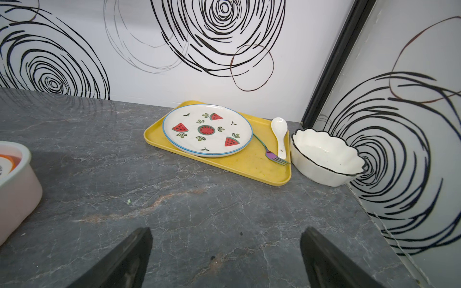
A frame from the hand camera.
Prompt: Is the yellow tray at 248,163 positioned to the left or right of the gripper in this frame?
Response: right

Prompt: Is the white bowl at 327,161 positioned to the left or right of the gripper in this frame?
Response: right

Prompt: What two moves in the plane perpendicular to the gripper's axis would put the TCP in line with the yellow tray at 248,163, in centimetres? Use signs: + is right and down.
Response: [4.4, 8.9]

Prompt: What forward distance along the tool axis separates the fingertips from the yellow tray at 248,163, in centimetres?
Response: 20.8

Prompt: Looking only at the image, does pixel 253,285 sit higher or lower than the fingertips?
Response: Lower.

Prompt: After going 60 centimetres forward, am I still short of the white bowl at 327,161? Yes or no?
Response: No.

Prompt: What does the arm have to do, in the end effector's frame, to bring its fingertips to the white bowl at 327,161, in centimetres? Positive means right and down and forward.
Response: [22.1, 10.4, 24.0]

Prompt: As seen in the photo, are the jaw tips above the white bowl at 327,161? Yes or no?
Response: No.

